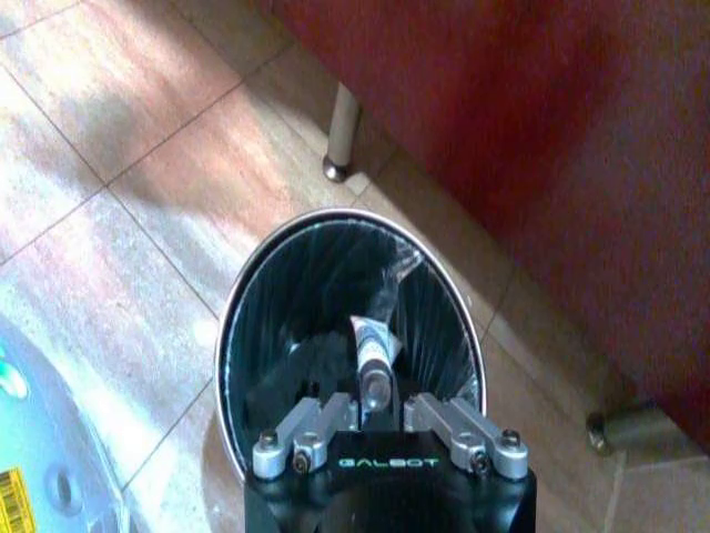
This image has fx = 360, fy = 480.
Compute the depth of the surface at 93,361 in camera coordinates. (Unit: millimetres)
Estimated at 529 mm.

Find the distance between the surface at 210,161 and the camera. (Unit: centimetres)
It's 67.4 cm away.

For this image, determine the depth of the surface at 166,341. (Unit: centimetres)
The surface at 166,341 sits about 55.8 cm away.

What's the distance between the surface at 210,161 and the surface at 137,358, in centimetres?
Around 29.0 cm.

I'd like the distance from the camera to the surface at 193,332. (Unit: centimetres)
Roughly 56.9 cm.

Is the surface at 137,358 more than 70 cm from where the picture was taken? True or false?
False

